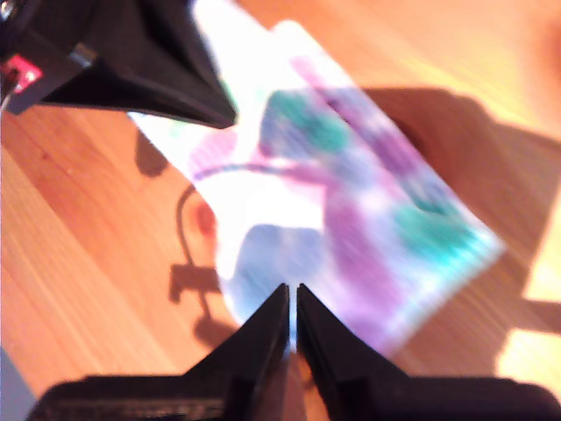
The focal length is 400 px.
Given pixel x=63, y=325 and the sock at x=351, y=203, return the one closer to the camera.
The sock at x=351, y=203.
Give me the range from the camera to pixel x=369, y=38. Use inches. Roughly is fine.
Around 7 in.
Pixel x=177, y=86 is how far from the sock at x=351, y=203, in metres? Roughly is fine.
Around 0.09 m.
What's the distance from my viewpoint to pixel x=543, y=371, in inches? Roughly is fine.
Around 6 in.
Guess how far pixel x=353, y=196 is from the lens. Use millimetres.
Around 177 mm.
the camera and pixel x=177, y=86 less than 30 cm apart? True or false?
True.
